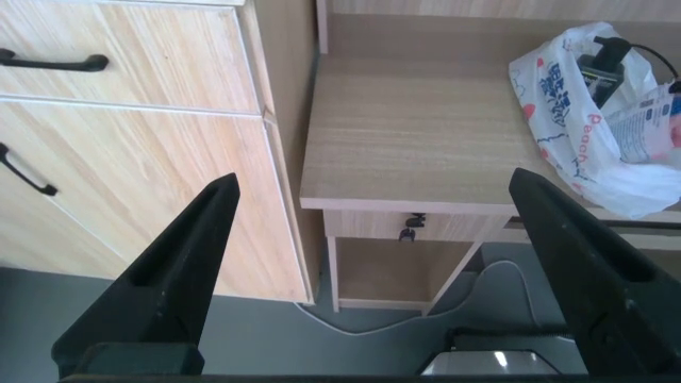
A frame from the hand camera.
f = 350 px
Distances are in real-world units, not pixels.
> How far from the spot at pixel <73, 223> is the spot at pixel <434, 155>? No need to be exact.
70 cm
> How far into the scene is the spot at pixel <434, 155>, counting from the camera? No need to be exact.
51 cm
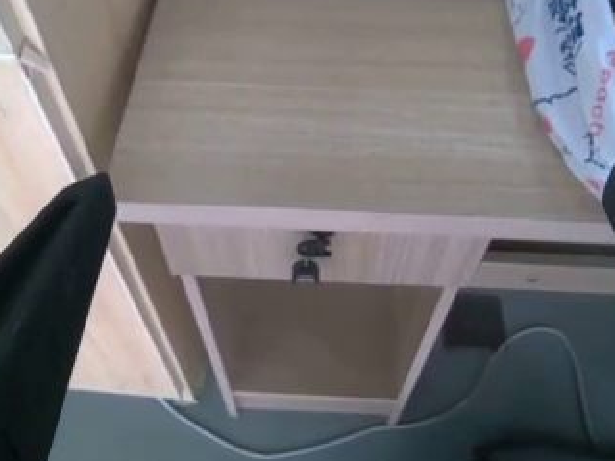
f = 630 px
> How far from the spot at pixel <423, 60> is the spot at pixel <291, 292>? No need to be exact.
58 cm
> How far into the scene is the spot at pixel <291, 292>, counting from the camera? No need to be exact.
107 cm
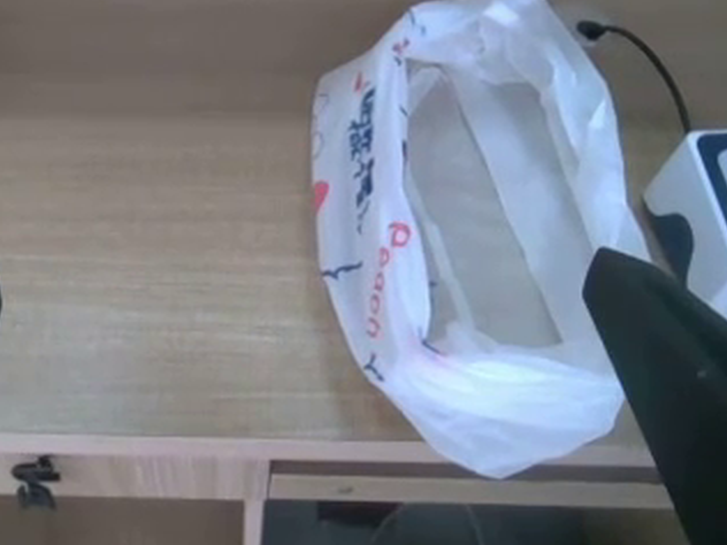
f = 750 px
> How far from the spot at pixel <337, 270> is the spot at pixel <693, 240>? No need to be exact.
22 cm
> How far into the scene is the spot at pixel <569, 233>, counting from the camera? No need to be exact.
52 cm
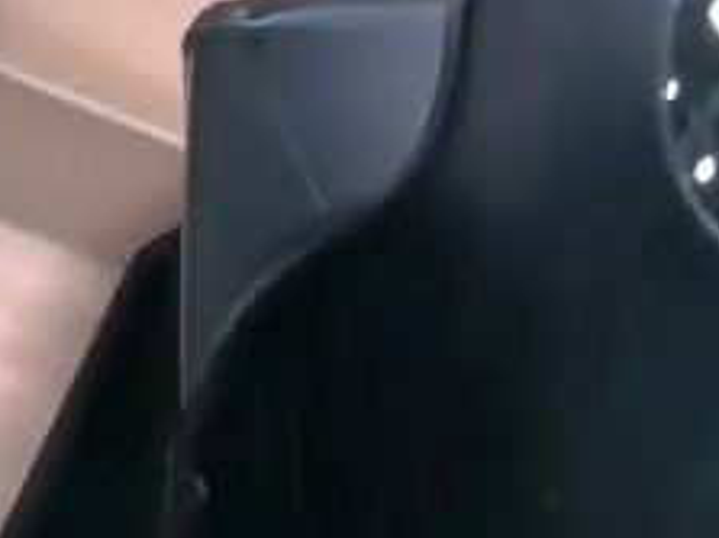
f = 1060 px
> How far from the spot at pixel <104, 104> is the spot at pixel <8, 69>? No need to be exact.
8 cm
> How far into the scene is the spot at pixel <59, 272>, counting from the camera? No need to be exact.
89 cm
